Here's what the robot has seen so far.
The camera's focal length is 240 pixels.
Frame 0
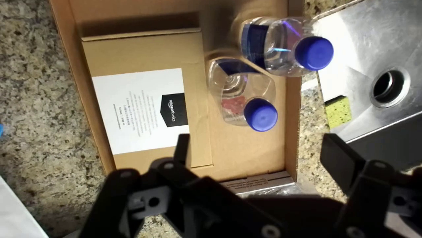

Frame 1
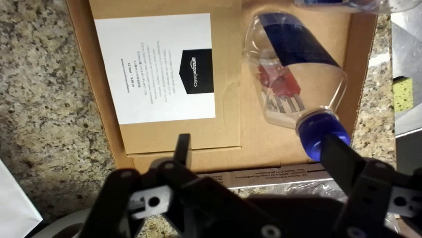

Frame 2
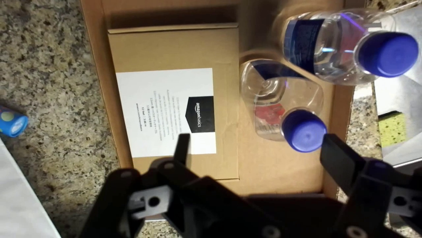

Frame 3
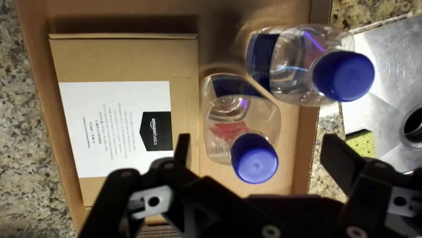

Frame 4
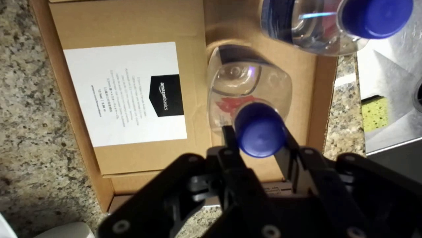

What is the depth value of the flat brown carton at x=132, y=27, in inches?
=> 10.6 inches
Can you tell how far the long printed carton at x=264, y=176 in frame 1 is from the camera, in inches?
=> 14.8 inches
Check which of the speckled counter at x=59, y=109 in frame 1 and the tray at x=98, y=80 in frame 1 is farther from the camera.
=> the speckled counter
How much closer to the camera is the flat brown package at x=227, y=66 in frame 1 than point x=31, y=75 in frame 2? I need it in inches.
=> 2.1 inches
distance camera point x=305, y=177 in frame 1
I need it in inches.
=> 14.6 inches
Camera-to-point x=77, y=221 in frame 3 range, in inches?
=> 13.2 inches
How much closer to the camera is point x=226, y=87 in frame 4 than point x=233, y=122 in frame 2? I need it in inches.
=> 5.9 inches
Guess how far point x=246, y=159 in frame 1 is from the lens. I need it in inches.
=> 15.1 inches
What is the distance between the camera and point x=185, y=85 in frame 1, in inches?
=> 11.9 inches
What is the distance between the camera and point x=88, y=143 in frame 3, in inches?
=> 12.1 inches
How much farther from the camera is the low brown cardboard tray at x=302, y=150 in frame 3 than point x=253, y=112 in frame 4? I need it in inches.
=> 7.3 inches
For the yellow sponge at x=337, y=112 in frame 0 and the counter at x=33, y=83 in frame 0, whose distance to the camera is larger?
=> the yellow sponge
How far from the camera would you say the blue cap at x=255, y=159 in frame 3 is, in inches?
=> 6.1 inches
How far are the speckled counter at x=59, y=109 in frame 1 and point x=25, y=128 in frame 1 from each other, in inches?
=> 2.4 inches
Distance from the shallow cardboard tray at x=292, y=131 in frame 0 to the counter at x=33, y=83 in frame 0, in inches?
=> 16.6 inches
